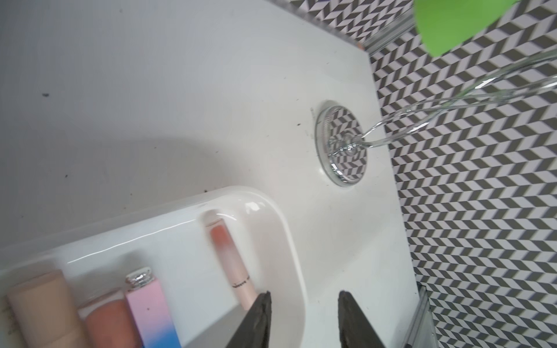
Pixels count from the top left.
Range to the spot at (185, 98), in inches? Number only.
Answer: 8.2
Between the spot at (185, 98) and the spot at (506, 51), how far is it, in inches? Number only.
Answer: 25.1
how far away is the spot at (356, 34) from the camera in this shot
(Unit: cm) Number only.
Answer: 47.3
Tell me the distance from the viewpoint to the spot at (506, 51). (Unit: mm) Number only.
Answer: 420
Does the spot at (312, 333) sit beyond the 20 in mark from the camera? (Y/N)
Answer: N.
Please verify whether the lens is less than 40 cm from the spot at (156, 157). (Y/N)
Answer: Y.
